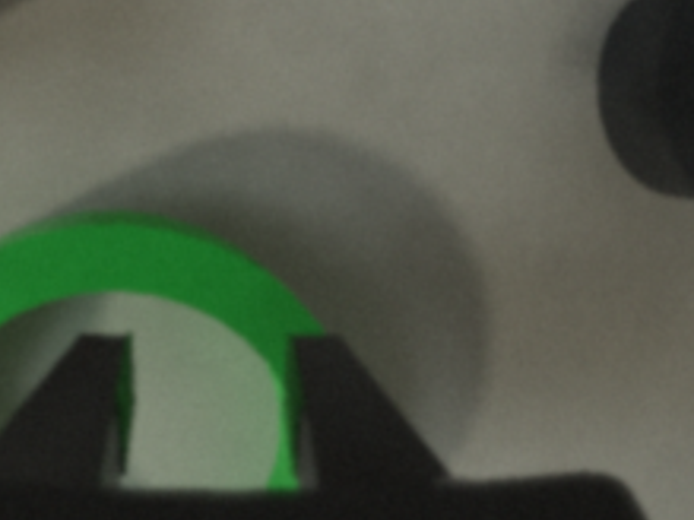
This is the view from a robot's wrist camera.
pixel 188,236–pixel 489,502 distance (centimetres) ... 11
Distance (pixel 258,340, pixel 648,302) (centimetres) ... 11
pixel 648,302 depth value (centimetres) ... 21
